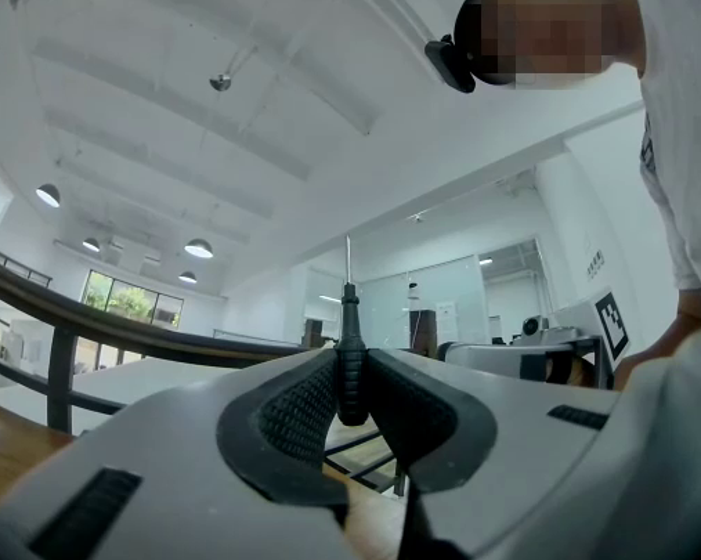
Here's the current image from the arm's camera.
The spot at pixel (487, 327) is how far from the spot at pixel (184, 123) (metres)?
Answer: 6.38
What's the length of the vector from the spot at pixel (339, 152) to the spot at pixel (433, 104) (metres)?
Answer: 1.77
Give the depth of the spot at pixel (339, 152) relative to the camera. Report lengths in metres.
Answer: 3.19
Looking at this photo, what's the depth of the spot at pixel (409, 152) (metres)?
Answer: 2.05
